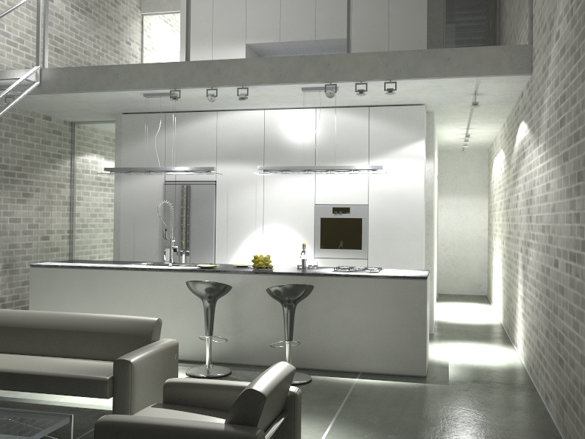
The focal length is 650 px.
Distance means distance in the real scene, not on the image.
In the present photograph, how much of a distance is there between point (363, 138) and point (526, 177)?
7.29 ft

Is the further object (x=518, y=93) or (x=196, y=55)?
(x=196, y=55)

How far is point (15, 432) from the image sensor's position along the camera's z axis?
12.5 feet

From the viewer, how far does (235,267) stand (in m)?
7.32

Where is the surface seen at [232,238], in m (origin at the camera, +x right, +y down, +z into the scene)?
(-0.82, 0.25, 8.81)

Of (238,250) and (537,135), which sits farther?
(238,250)

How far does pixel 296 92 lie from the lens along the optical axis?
7.59 meters

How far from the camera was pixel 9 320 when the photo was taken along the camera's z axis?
5.50 meters

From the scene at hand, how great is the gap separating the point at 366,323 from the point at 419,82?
2622mm

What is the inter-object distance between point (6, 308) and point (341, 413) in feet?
18.0

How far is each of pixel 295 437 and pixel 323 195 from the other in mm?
5030

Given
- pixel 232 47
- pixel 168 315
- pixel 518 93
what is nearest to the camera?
pixel 168 315

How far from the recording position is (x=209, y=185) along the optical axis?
8.85 m

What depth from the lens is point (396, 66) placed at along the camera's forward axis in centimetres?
682

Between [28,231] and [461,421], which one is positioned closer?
[461,421]

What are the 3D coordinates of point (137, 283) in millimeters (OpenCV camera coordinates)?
(-1681, 696, 7062)

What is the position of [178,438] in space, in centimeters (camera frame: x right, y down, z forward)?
(-53, 102, 306)

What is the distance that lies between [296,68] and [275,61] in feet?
0.82

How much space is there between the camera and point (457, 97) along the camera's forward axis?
307 inches

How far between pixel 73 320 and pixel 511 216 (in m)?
5.68

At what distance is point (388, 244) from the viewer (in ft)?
27.3

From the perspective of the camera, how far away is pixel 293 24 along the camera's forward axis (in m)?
10.8

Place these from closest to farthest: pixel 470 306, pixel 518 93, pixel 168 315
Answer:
pixel 168 315 → pixel 518 93 → pixel 470 306
